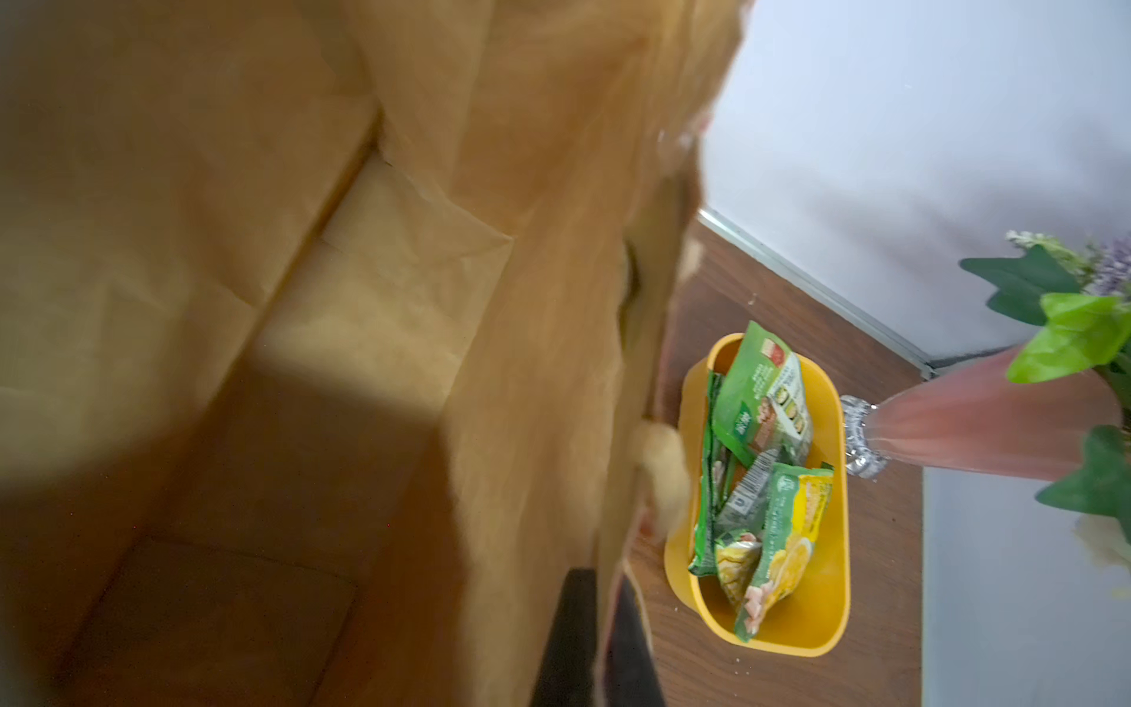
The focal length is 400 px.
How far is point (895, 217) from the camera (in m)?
0.44
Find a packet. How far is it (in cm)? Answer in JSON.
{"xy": [760, 418], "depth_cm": 38.5}
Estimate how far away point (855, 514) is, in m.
0.49
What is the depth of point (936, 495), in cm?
55.6
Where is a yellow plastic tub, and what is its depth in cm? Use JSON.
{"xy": [803, 627], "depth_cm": 36.8}
